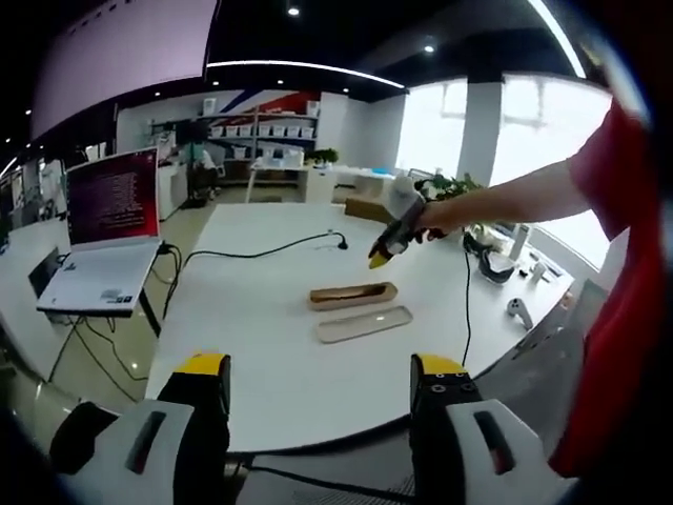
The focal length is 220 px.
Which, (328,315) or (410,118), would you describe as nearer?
(328,315)

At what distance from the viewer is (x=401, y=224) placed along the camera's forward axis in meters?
0.44

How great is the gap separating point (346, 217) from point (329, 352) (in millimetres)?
852

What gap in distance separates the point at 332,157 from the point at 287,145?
2.41m

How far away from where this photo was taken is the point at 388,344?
1.419 ft

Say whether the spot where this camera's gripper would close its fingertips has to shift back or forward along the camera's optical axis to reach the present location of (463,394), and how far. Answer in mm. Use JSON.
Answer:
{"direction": "back", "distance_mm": 61}

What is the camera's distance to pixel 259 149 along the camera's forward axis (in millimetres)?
5147

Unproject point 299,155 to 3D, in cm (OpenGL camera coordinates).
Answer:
(-50.1, 164.3, -337.0)

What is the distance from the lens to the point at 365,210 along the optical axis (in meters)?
1.16

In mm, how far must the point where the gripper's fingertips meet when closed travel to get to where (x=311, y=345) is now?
317

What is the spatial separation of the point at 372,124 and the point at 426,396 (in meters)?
6.59

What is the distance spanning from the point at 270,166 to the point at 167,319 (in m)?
3.17

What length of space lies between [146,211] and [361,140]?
6379 mm

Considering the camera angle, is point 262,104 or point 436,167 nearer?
point 436,167

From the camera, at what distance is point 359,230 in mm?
1005

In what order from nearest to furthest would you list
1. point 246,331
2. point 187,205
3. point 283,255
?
point 246,331, point 283,255, point 187,205

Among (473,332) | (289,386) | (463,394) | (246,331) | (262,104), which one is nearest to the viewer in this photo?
(463,394)

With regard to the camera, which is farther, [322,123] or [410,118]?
[322,123]

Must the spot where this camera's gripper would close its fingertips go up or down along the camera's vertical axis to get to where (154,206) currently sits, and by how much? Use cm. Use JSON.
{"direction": "up", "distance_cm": 17.2}

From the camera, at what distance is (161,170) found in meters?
2.67

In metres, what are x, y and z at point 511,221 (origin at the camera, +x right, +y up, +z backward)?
(0.300, 0.056, -0.273)

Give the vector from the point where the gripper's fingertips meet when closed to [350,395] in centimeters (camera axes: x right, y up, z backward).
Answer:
(3.8, -18.5, -19.7)

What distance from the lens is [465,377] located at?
7.4 centimetres

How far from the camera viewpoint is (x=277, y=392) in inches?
12.17

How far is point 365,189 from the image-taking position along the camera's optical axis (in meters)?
3.98

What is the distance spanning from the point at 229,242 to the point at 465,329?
0.81 m

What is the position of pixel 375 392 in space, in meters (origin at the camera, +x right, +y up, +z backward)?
(0.080, -0.239, -0.327)
